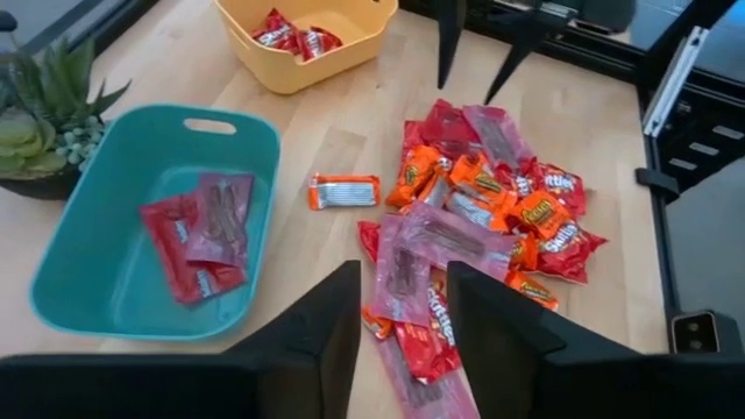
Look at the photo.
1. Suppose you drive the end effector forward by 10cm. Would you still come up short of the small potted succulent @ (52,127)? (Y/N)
Y.
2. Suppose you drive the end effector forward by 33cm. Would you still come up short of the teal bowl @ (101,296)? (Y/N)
N.
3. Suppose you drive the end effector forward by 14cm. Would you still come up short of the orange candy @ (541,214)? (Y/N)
Y.
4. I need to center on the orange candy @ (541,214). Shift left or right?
right
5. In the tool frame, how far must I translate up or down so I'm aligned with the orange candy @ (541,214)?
8.8cm down.
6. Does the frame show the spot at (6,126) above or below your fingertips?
Above.
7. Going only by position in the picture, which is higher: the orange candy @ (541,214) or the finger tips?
The orange candy @ (541,214).
